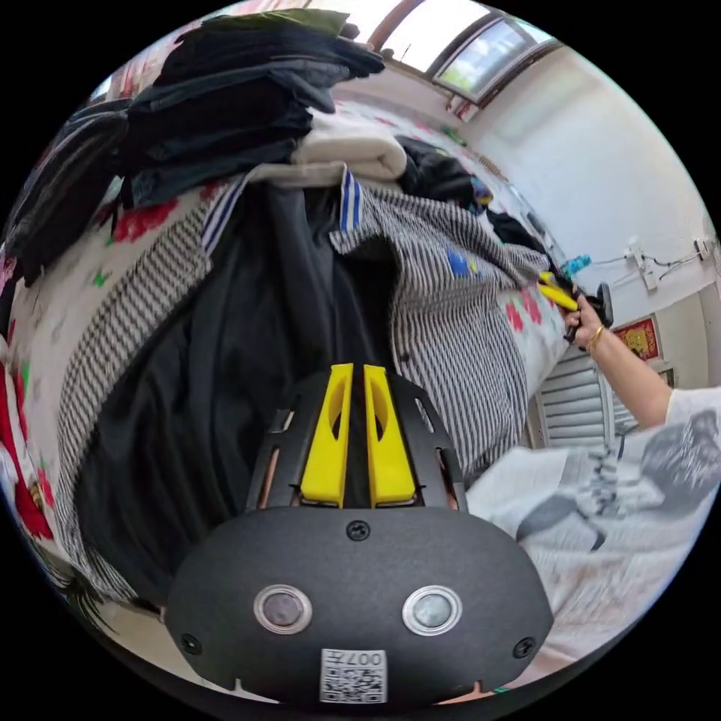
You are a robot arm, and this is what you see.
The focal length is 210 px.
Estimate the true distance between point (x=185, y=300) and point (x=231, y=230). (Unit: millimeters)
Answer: 117 mm
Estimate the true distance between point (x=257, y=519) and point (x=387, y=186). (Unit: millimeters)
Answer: 557 mm
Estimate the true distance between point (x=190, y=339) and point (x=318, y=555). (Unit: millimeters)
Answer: 234 mm
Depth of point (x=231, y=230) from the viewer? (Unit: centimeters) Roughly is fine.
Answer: 21 cm
